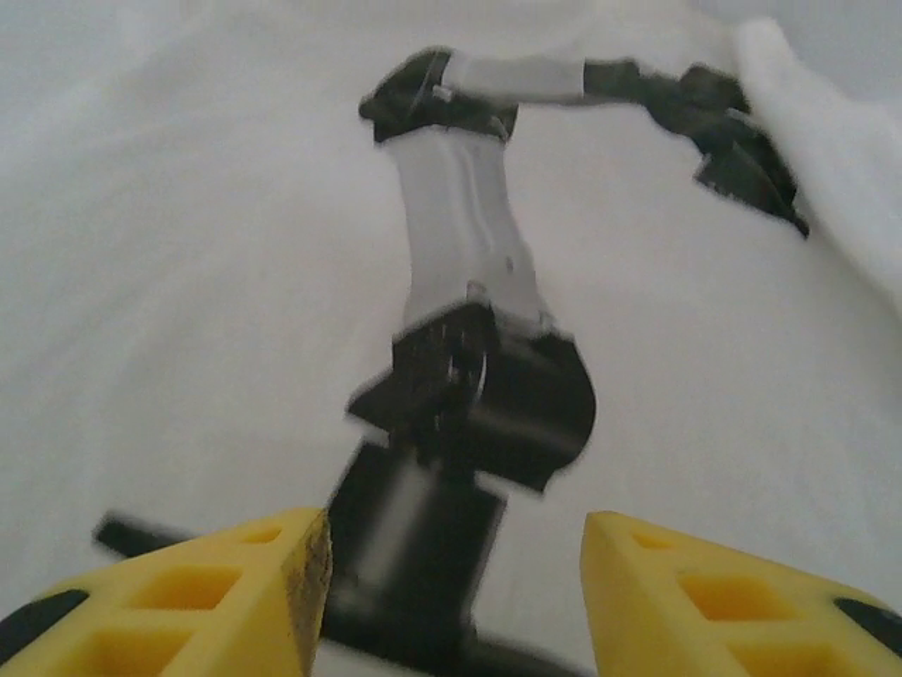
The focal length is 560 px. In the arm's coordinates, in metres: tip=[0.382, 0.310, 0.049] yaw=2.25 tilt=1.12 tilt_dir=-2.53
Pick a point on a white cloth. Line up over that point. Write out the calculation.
White cloth: at (205, 264)
Spot straight below the gripper: (441, 568)
Error right in the picture ≈ -0.068 m
Error up in the picture ≈ 0.082 m
Picture right, in the arm's axes = (cos(yaw), sin(yaw)) = (cos(2.25), sin(2.25)) = (-0.628, 0.778)
Picture up, in the arm's axes = (-sin(yaw), cos(yaw)) = (-0.778, -0.628)
Move = error right × picture right + error up × picture up = -0.068 × (-0.628, 0.778) + 0.082 × (-0.778, -0.628) = (-0.021, -0.104) m
Target = tip + move = (0.382, 0.310) + (-0.021, -0.104) = (0.361, 0.206) m
Distance to move = √((-0.021)² + (-0.104)²) = 0.106 m
Lined up to begin with (within 0.02 m)? 0.106 ≥ 0.02, so no
